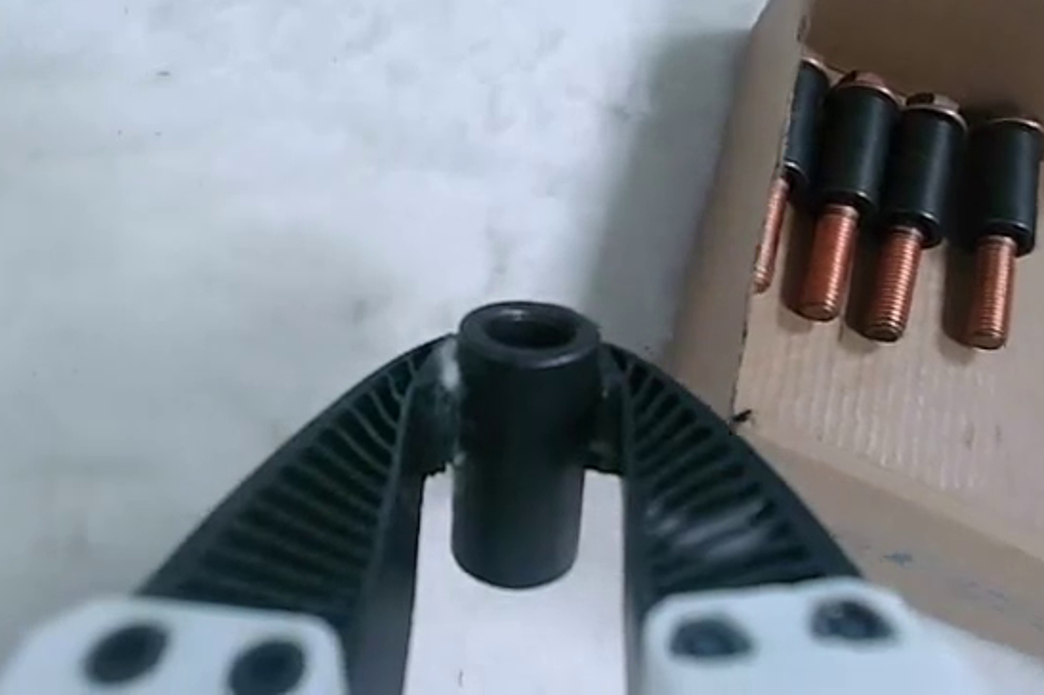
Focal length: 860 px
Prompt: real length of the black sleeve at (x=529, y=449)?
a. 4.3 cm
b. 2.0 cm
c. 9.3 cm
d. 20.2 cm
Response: a

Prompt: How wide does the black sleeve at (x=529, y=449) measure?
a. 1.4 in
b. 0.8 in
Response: b

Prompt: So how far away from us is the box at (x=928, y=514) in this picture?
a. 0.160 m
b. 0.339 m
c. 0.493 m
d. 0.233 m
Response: a

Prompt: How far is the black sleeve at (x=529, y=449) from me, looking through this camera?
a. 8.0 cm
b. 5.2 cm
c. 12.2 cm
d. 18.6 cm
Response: c

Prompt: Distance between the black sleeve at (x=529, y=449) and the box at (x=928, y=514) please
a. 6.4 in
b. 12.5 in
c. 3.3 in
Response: c

